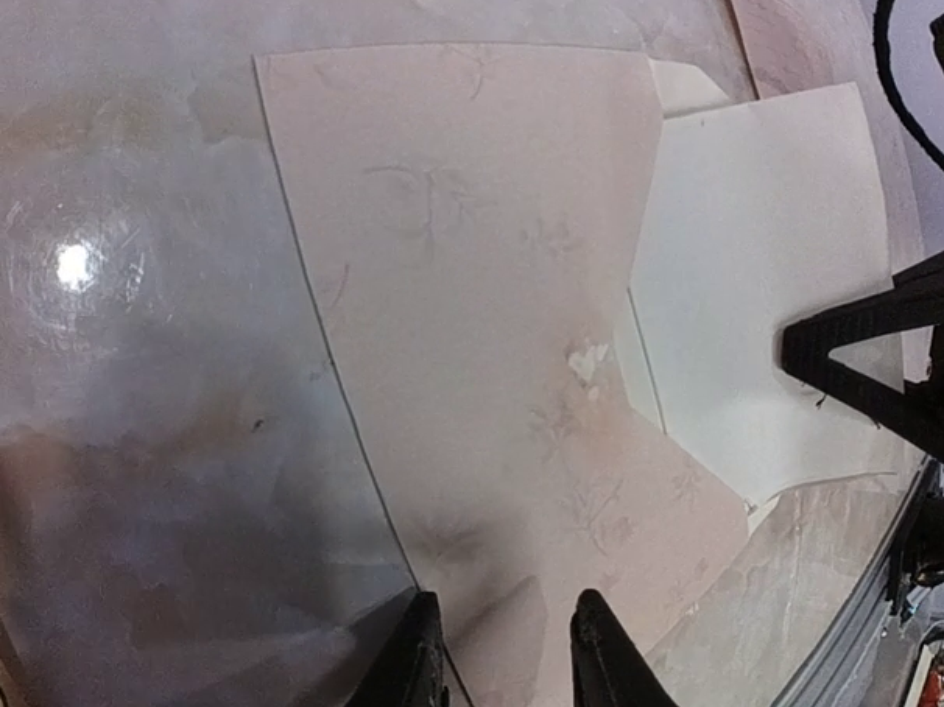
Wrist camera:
(1) To point the jaws dead-on at the pale pinkish envelope at pixel (464, 182), how much should they move horizontally and vertically in the tool frame, in millimeters?
Solution: 8 millimetres left; 68 millimetres up.
(2) The pale pinkish envelope at pixel (464, 182) — depth, in millimeters?
Solution: About 106 millimetres.
